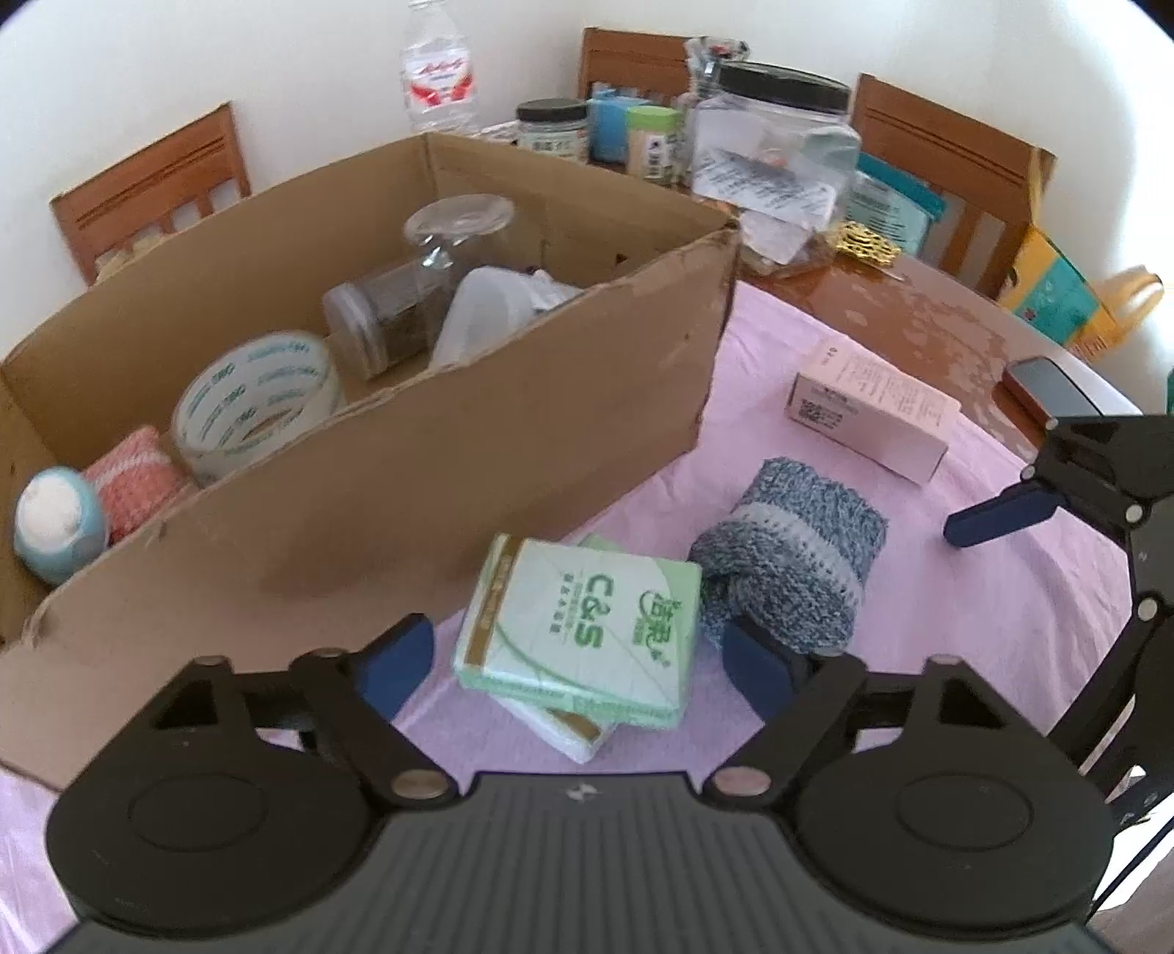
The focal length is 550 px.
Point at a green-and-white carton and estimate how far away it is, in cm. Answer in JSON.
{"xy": [580, 630], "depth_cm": 14.0}
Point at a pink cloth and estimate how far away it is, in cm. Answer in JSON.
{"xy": [1033, 604], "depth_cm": 17.6}
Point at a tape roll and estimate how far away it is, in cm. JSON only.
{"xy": [275, 385], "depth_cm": 24.3}
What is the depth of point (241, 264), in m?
0.231
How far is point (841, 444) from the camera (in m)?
0.236
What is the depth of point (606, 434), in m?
0.175
